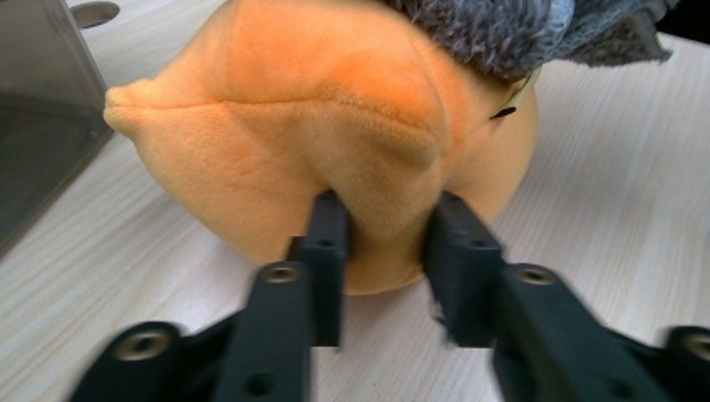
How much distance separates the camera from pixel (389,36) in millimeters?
97mm.
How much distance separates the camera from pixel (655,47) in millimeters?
117mm.
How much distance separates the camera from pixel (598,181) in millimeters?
192mm.
